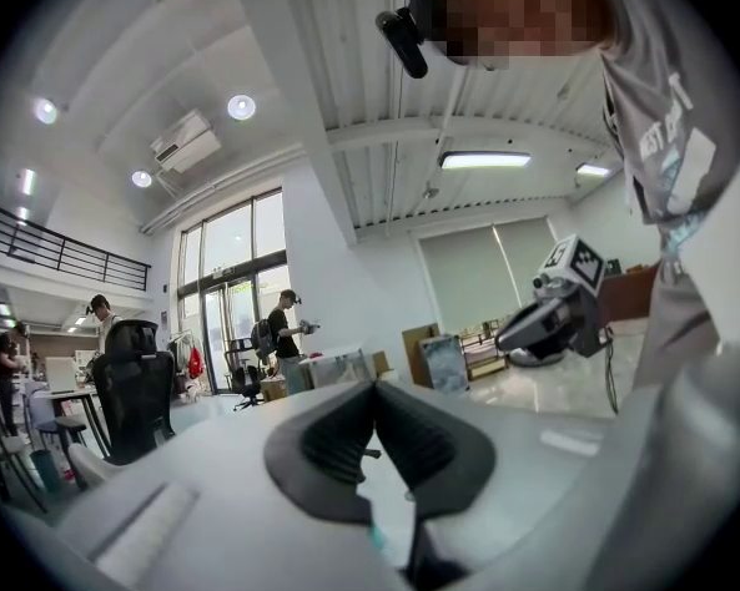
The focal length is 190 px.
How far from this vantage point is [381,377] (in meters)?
2.76

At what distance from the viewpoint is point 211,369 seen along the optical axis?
3.39 m

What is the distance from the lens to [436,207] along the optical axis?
123.01 inches

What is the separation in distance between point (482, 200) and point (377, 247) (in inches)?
90.42

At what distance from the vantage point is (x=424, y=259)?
10.866 ft

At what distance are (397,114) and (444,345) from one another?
9.058 feet

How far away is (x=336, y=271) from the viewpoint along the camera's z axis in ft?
10.70

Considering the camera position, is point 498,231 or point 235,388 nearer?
point 235,388

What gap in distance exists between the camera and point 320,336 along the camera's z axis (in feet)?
10.19

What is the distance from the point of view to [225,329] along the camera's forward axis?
11.530 ft

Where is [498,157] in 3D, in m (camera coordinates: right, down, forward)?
(1.390, -1.476, 1.508)

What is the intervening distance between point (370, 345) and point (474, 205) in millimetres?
3400

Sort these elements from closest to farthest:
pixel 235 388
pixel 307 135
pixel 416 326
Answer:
1. pixel 307 135
2. pixel 235 388
3. pixel 416 326

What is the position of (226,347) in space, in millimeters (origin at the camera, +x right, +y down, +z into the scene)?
(-3122, 1156, 3475)

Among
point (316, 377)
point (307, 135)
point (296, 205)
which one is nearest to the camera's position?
point (307, 135)

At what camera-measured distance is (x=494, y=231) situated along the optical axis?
3.43m

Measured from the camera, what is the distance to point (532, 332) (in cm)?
19.9

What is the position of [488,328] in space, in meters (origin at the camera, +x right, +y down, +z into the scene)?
(2.215, 0.634, 3.181)

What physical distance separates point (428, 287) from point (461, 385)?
166.0 centimetres

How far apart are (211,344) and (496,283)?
6226 mm

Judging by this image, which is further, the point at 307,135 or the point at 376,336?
the point at 376,336

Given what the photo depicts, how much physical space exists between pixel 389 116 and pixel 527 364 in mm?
3663
